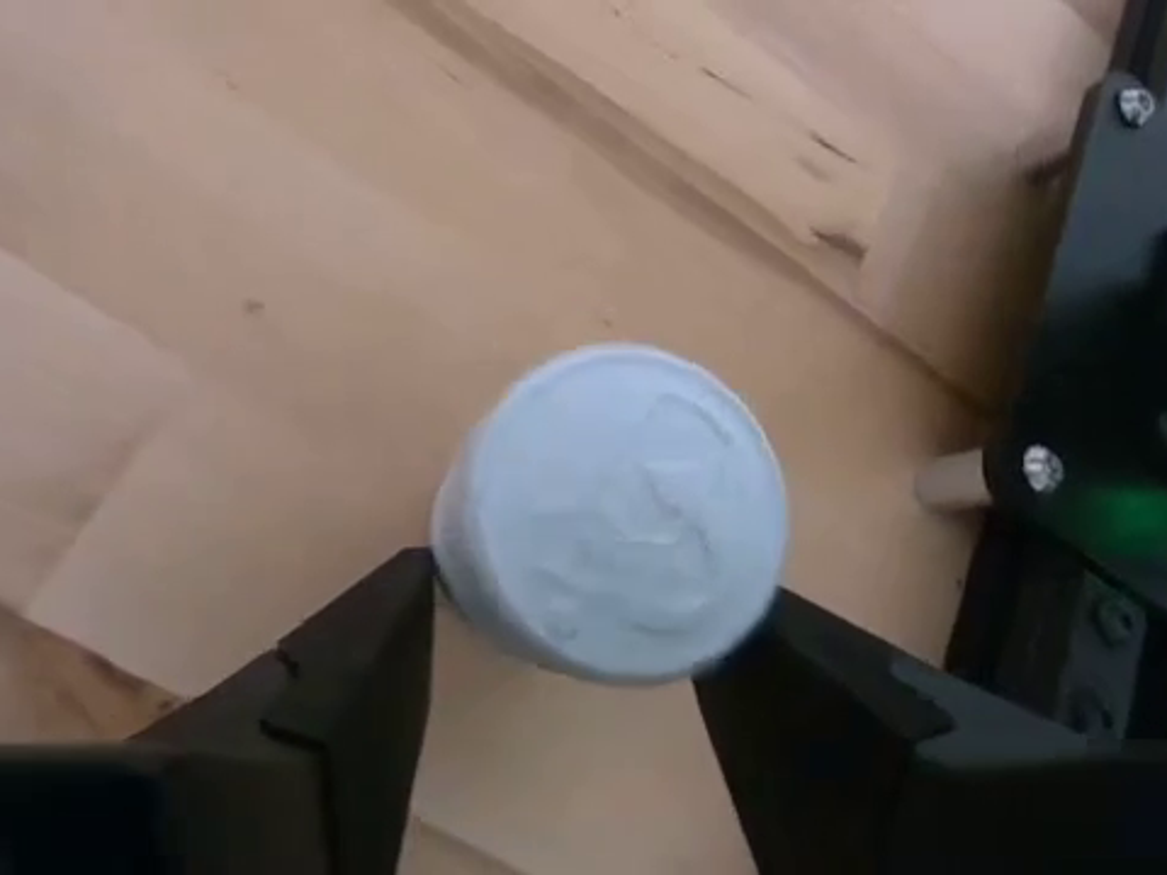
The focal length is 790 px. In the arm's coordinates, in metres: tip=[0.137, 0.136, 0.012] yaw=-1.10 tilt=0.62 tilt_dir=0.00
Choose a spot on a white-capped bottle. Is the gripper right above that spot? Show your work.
White-capped bottle: at (613, 514)
Where the gripper would land: (574, 575)
Offset right in the image: about -0.010 m, after correcting for the viewing angle (in raw pixels, the point is right of the landing spot)
Offset up in the image: about 0.005 m
Image right, in the arm's axes = (cos(yaw), sin(yaw)) = (cos(-1.10), sin(-1.10)) = (0.454, -0.891)
Image up, in the arm's axes = (-sin(yaw), cos(yaw)) = (0.891, 0.454)
Move = offset right * image right + offset up * image up = -0.010 * (0.454, -0.891) + 0.005 * (0.891, 0.454) = (0.000, 0.011) m
Goal = tip + move = (0.137, 0.136) + (0.000, 0.011) = (0.137, 0.147) m
Distance to move = sqrt(0.000^2 + 0.011^2) = 0.011 m
Lined up (within 0.02 m)? 0.011 < 0.02, so yes
